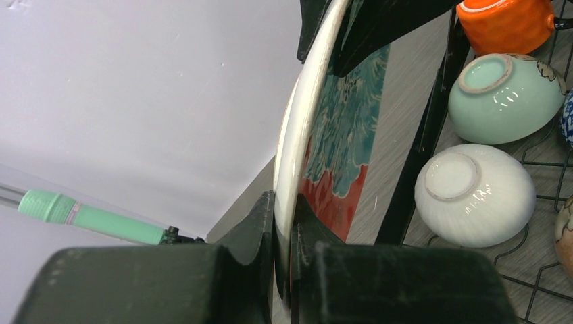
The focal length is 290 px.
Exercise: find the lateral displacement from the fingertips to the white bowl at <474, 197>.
Right 0.188m
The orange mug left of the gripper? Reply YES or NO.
NO
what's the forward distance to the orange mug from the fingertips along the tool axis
~0.262m
